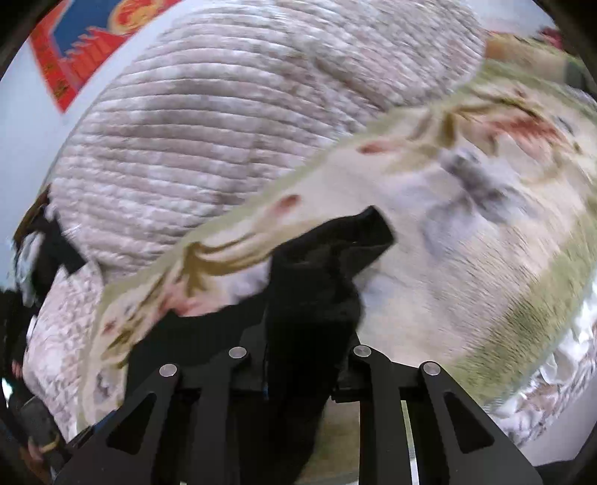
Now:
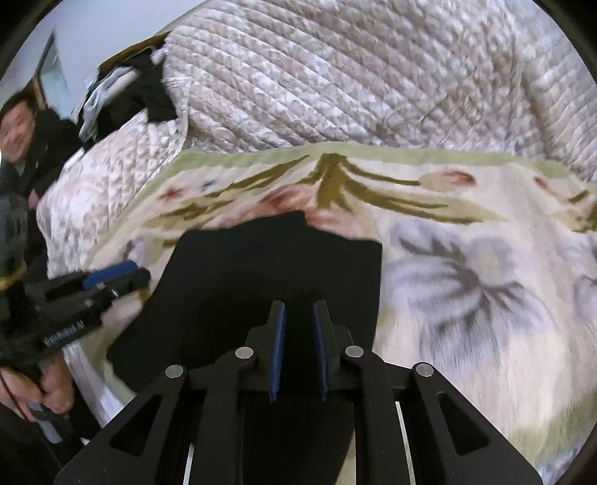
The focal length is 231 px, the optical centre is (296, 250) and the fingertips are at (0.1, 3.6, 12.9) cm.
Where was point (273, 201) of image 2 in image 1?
[161, 307]
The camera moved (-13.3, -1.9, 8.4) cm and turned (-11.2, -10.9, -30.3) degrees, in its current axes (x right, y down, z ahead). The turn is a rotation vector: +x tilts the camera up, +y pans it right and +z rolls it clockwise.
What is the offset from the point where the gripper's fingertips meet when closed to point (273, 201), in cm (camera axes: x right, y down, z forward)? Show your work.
Same point in image 1: (161, 307)
Lens distortion: too large to triangulate
Depth ≈ 28.5 cm
Right of the camera ≈ -3.0 cm
Down from the camera ≈ -6.2 cm
Offset = (right, down, depth) − fingertips = (-3.0, -6.2, 28.5) − (0.1, 3.6, 12.9) = (-3.1, -9.8, 15.6) cm
Would the fingertips close on that exact spot? no
